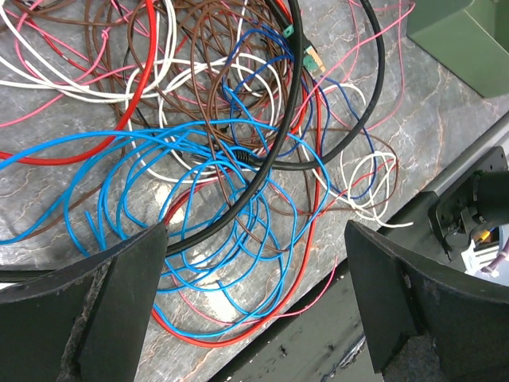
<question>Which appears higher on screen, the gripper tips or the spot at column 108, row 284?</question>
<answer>The gripper tips are higher in the photo.</answer>
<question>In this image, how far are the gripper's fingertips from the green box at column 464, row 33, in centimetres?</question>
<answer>It's 33.5 cm.</answer>
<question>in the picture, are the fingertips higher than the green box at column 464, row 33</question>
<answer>No.</answer>
